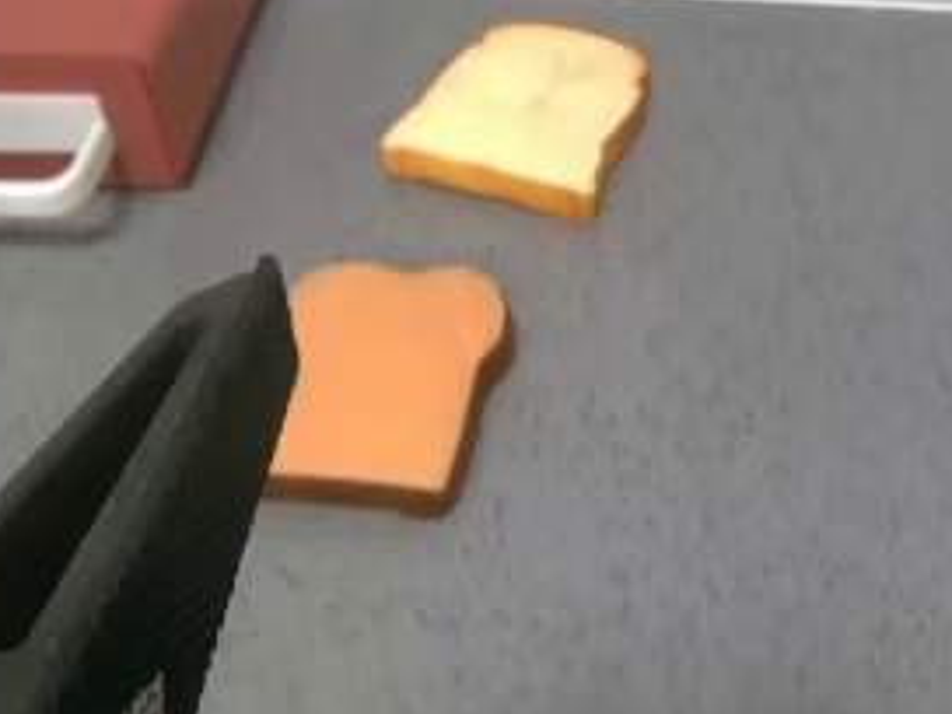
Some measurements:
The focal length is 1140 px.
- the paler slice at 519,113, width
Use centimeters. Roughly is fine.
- Approximately 9 cm
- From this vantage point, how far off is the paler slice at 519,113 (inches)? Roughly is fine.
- Approximately 20 in
